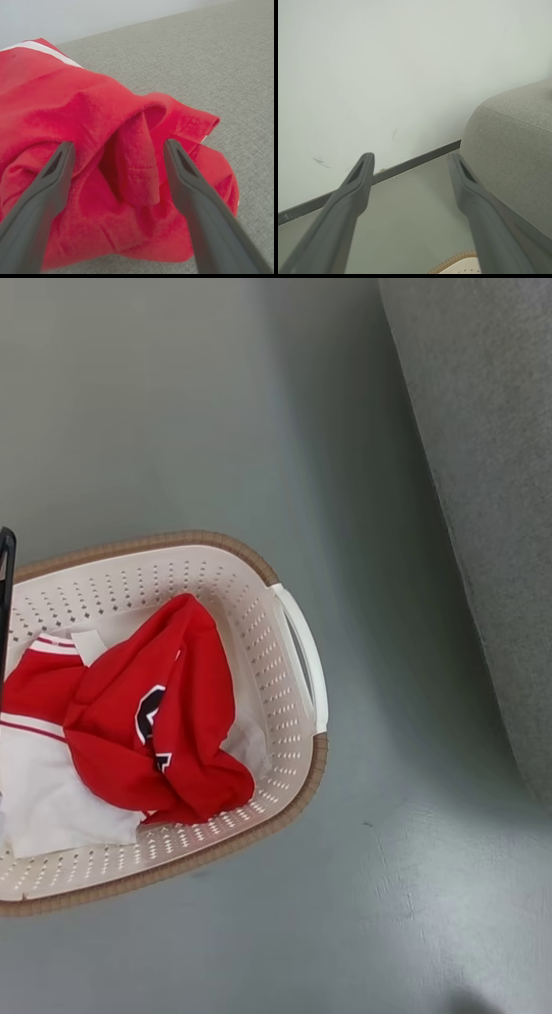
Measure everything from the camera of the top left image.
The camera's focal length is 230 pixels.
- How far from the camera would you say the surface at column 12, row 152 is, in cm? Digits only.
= 10.3
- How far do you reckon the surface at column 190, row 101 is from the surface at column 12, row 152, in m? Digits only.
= 0.174
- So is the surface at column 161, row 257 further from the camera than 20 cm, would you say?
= no
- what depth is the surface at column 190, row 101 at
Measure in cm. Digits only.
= 23.1
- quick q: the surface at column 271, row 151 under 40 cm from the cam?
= yes
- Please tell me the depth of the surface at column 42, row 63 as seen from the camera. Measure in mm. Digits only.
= 155
